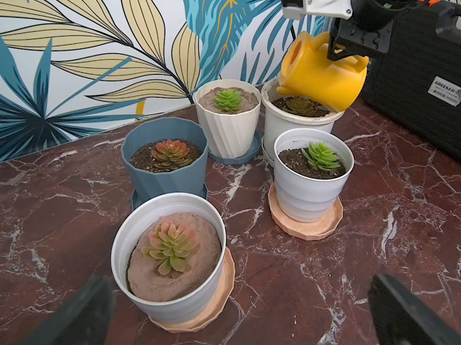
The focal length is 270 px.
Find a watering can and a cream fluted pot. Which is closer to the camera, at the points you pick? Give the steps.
Watering can: pixel (322, 81), depth ≈ 44.6 cm
Cream fluted pot: pixel (226, 135), depth ≈ 53.9 cm
Comparison: 44.6 < 53.9
Closer: watering can
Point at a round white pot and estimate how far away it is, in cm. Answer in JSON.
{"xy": [290, 136], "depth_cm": 49.7}
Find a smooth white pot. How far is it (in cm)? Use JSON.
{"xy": [180, 310], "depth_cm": 28.6}
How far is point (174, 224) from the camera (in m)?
0.338
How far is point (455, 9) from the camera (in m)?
0.582
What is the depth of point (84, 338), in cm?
8.0
